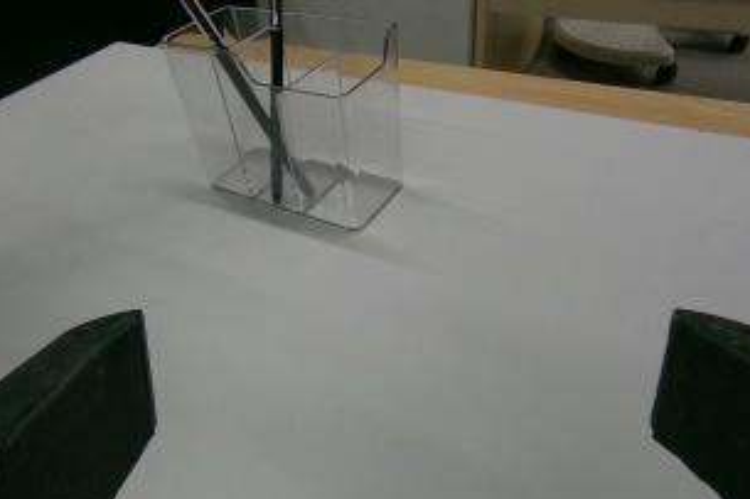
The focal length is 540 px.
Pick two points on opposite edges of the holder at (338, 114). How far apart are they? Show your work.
Real size ≈ 13.3 cm
Edges: (188, 117), (399, 117)
Apparent size = 399 - 188 = 211 px
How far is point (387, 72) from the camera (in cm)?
28.3
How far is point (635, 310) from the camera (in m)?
0.257
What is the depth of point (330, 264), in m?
0.305
